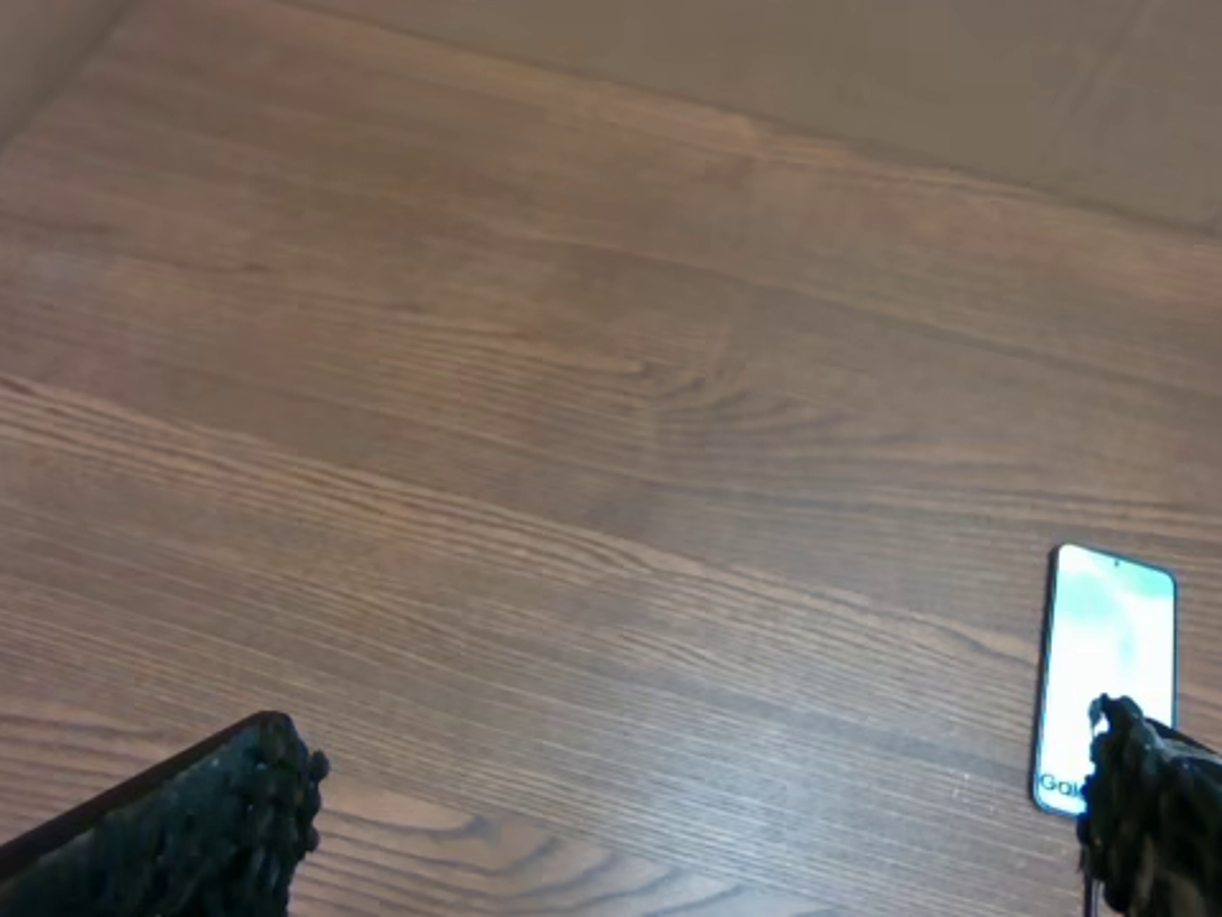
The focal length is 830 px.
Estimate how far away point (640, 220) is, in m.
0.597
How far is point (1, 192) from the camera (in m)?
0.547
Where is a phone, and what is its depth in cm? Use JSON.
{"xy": [1108, 607], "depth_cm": 48.8}
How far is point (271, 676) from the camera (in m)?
0.428
